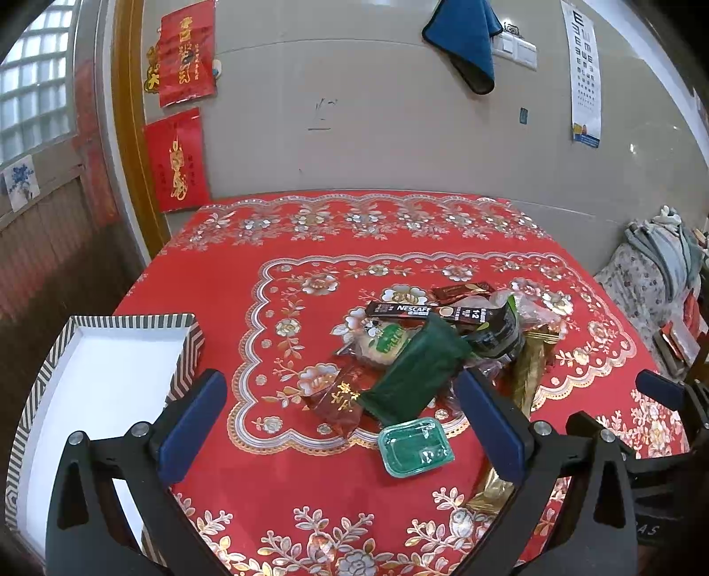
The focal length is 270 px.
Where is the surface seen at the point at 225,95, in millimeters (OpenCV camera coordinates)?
(-276, -466, 486)

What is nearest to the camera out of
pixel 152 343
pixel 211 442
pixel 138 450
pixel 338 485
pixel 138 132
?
pixel 138 450

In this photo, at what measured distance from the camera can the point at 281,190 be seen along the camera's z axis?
65.1cm

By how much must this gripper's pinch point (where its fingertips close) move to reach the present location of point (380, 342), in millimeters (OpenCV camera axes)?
(37, 14, 120)

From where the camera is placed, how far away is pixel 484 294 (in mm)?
323

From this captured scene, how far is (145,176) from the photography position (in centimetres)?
54.2

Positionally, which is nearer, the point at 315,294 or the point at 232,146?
the point at 315,294

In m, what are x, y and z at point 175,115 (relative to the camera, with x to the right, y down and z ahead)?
(-0.418, -0.442, 0.489)

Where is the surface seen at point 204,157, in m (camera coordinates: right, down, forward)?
(-0.347, -0.339, 0.570)

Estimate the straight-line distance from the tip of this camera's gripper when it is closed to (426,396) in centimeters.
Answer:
11.2

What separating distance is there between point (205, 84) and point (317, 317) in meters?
0.615

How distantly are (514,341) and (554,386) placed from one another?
0.103 metres

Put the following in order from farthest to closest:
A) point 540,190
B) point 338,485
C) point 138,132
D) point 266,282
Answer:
1. point 540,190
2. point 138,132
3. point 266,282
4. point 338,485

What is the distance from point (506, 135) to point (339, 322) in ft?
2.314

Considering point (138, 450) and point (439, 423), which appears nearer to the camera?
point (138, 450)

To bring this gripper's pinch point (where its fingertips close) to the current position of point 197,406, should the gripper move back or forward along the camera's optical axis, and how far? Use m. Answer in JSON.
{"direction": "back", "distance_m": 0.049}

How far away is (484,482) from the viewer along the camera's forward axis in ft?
0.503

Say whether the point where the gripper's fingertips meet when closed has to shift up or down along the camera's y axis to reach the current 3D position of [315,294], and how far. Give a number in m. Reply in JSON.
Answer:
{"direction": "up", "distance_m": 0.030}

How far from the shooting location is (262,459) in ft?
0.592

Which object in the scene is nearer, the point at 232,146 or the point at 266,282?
the point at 266,282

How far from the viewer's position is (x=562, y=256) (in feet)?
1.402

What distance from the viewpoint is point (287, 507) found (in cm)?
15.1

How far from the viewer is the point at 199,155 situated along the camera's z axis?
552 mm

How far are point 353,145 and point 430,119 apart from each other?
0.686ft

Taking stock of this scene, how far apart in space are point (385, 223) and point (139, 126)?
0.675 meters

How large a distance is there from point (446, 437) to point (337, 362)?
124 mm

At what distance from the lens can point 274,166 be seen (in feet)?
2.011
